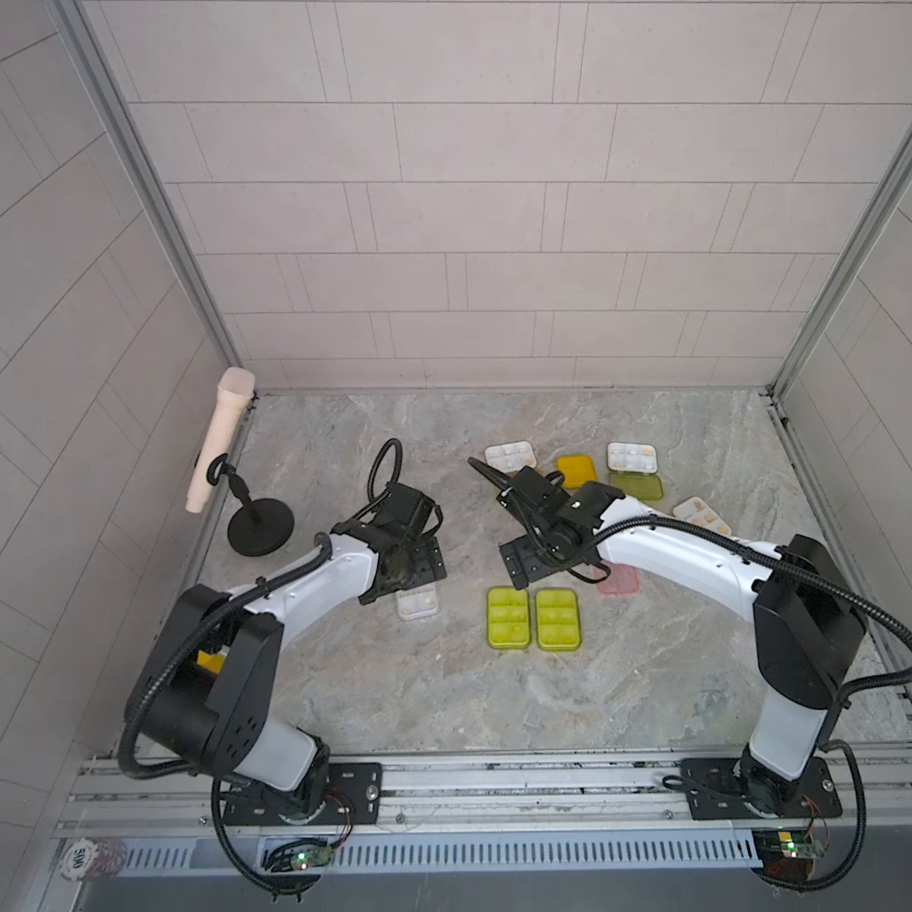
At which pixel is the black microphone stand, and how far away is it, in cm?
(263, 522), 101.3 cm
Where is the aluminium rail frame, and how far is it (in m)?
(426, 796), 0.743 m
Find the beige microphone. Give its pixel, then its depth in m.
(236, 385), 0.794 m
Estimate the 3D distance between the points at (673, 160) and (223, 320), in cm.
87.8
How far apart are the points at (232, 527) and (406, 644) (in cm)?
37.7
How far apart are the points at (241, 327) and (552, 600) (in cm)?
80.8
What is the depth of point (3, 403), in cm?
64.9
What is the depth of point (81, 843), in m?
0.642
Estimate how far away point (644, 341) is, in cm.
117.7
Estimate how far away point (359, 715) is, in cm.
80.6
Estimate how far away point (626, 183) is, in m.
0.923
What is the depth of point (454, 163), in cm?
89.8
